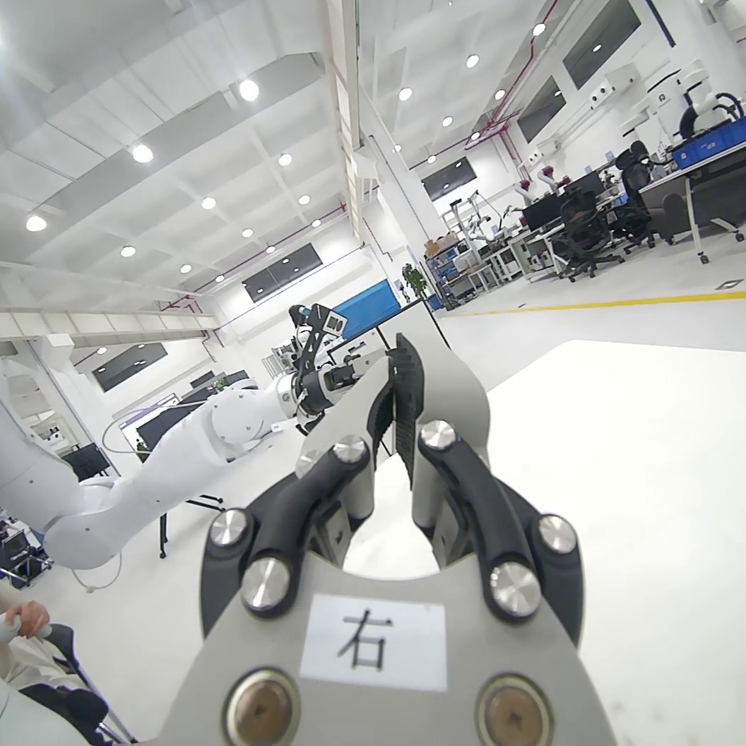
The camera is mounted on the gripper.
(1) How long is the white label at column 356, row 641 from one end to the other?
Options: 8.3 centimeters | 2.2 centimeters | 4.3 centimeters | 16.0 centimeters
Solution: 2.2 centimeters
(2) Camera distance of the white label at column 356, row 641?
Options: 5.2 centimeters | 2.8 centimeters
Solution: 5.2 centimeters
